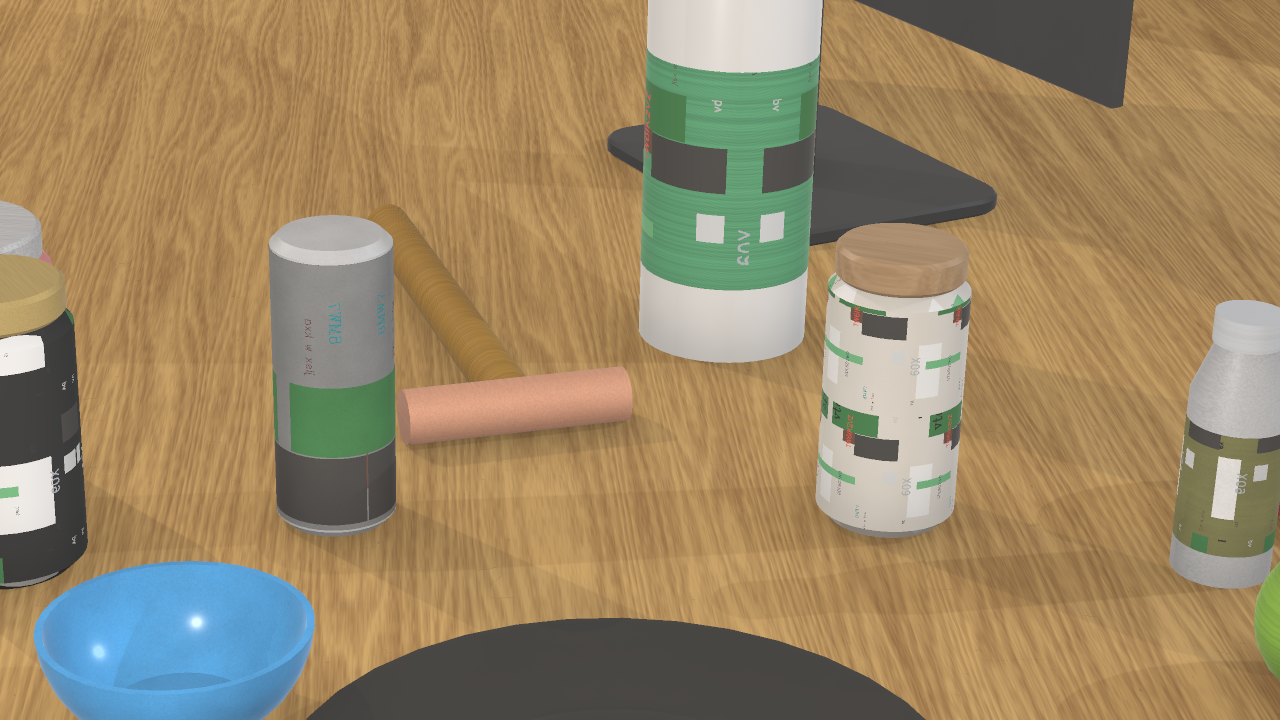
Tell me which of the spot at (1164, 249) and the jar seen at (893, 379) sits nearer to the lens.
(A) the spot at (1164, 249) (B) the jar seen at (893, 379)
-> B
For this image, determine the depth of the can seen at (333, 374).
(A) 86.0 inches (B) 43.3 inches
-> B
please estimate depth for the bottle seen at (1231, 453)
(A) 29.9 inches (B) 42.8 inches (C) 20.9 inches
-> B
Could you figure out which of the spot at (800, 259) and the bowl seen at (175, 643) is farther away?
(A) the spot at (800, 259) (B) the bowl seen at (175, 643)
-> A
Calculate the distance from the bottle seen at (1231, 453) to the can seen at (333, 374).
(A) 55.3 inches (B) 28.9 inches (C) 15.0 inches
-> C
From this vantage point, how far off is the spot at (1098, 71)?
(A) 52.2 inches (B) 32.1 inches
-> A
What depth does the camera see the spot at (1174, 618) at?
(A) 92.6 inches (B) 42.7 inches
-> B
